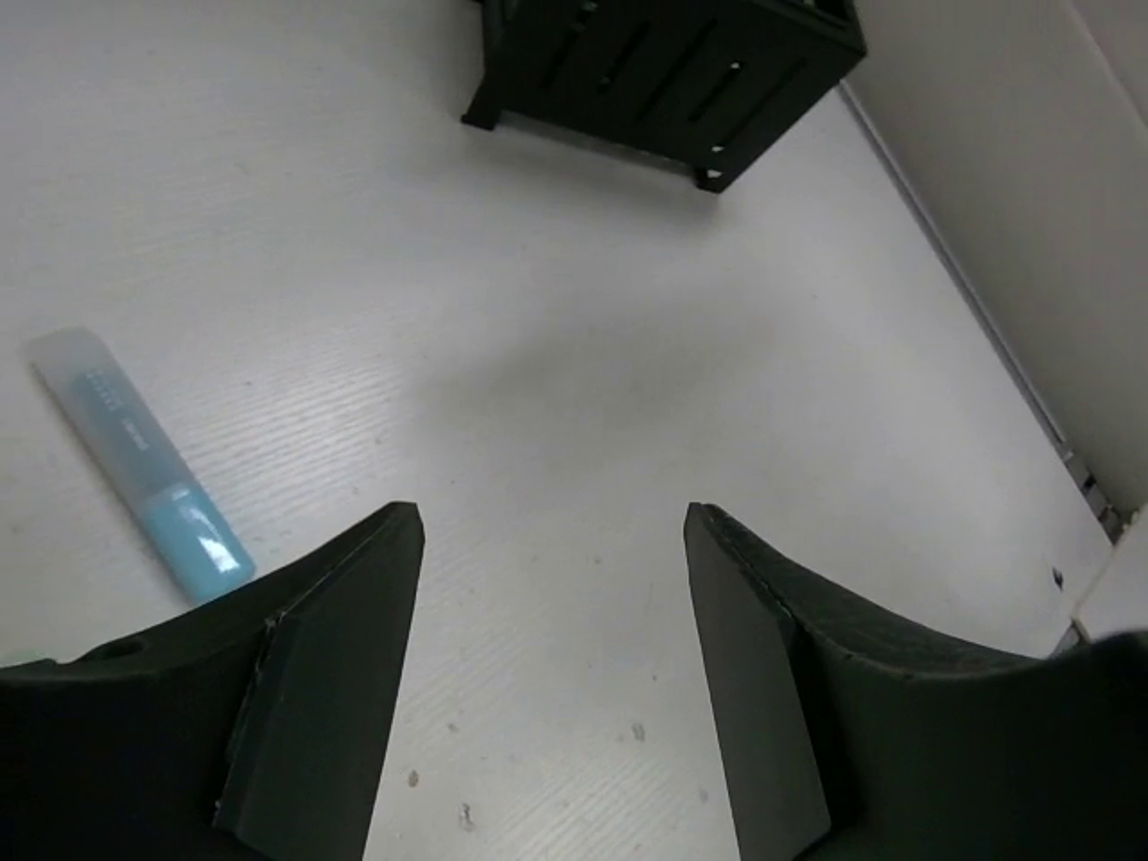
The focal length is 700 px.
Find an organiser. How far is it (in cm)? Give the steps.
Position in the image: (664, 63)
Endpoints: (472, 96), (822, 96)
Apparent span = 822 − 472 = 350 px
Actual span ≈ 19.9 cm
Depth = focal length × actual span ÷ apparent span = 700 × 19.9 ÷ 350 = 39.8 cm
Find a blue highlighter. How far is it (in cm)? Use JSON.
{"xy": [144, 470], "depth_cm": 25.8}
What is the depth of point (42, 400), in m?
0.261
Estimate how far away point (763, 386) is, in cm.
44.6
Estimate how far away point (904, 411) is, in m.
0.506
